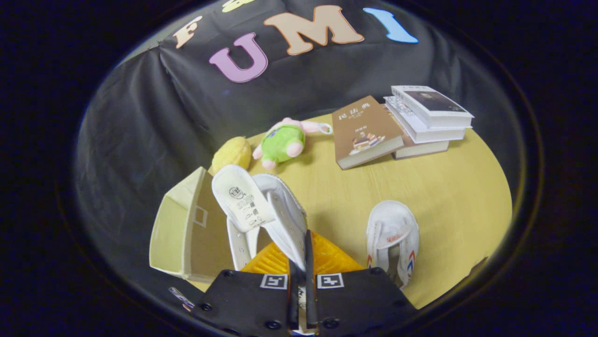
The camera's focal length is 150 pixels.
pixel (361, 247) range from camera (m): 0.228
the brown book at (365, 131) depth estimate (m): 0.334
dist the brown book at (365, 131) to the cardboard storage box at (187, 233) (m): 0.431
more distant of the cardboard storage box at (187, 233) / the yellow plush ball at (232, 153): yellow plush ball
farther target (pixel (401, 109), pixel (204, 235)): pixel (401, 109)
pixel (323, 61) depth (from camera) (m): 0.492
